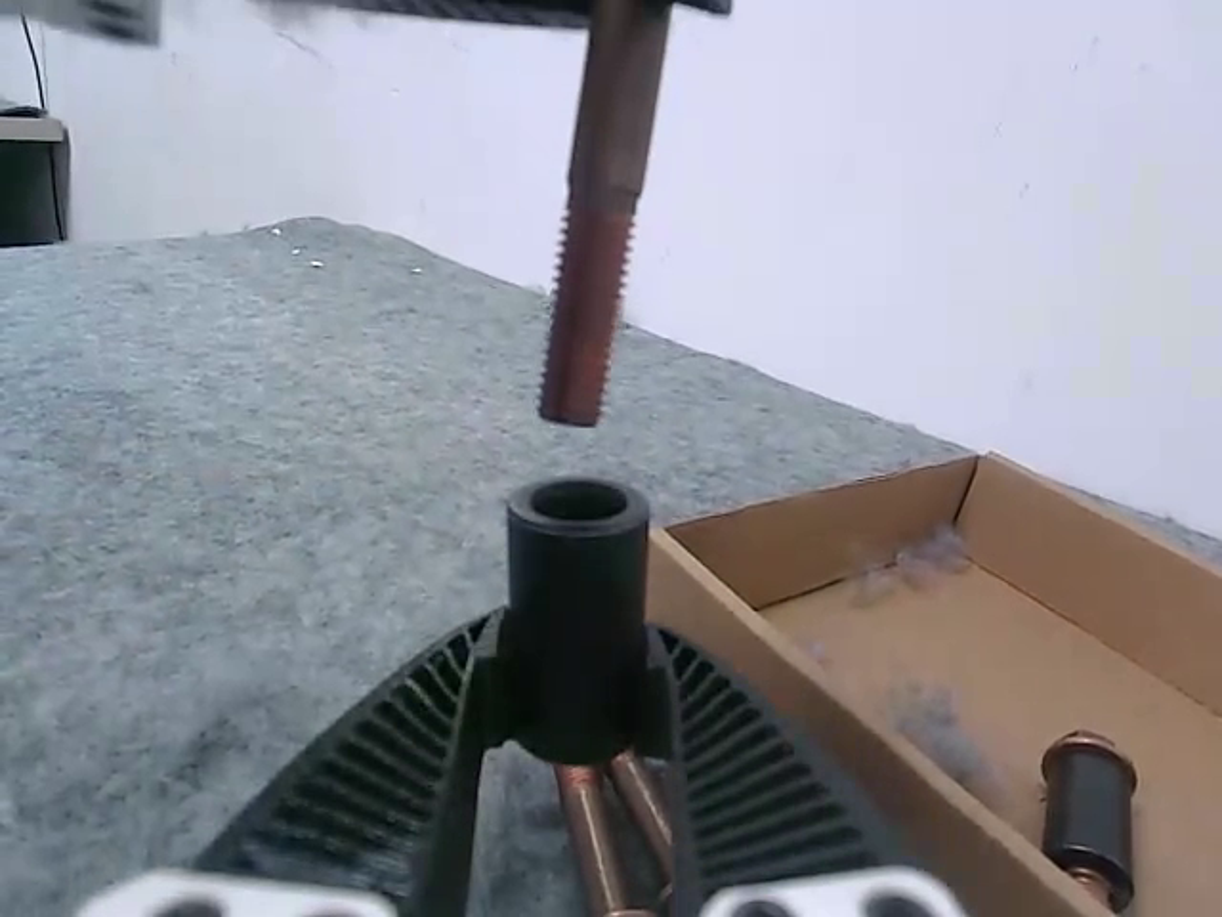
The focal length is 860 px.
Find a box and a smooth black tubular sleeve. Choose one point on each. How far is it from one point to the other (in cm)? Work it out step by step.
Box: at (1079, 621), depth ≈ 31.6 cm
Smooth black tubular sleeve: at (569, 650), depth ≈ 11.7 cm
Offset in the image plane ≈ 17.6 cm
Depth offset = 31.6 - 11.7 = 19.9 cm
Total distance = √(offset in the image plane² + depth offset²) = √(17.6² + 19.9²) = 26.6 cm
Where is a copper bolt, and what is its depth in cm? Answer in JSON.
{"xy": [625, 52], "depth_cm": 9.8}
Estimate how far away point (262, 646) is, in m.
0.237
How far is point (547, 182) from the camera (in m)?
0.620
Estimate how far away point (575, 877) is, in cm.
18.3
